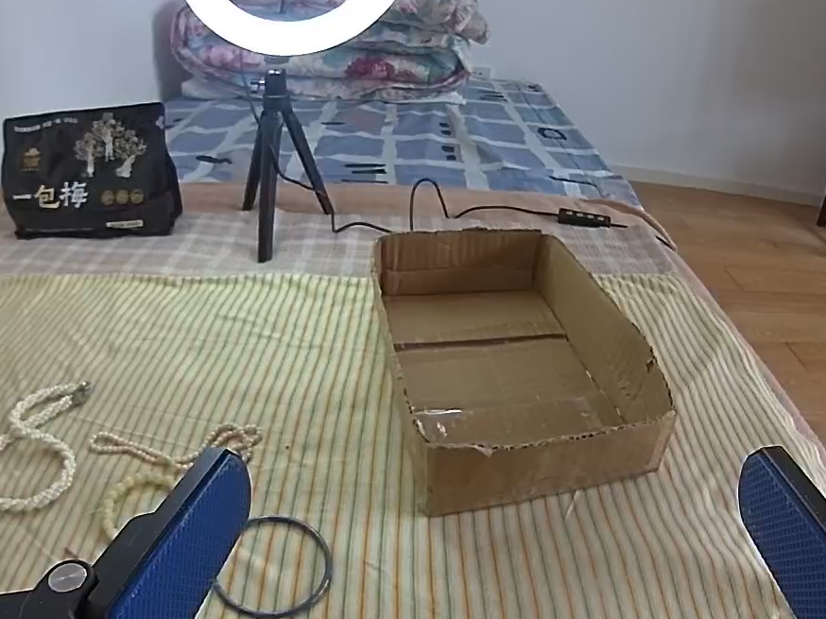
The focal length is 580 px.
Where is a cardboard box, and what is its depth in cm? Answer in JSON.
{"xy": [530, 386], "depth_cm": 44.4}
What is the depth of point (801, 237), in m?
1.771
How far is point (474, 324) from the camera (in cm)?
50.7
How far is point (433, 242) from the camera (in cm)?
52.5
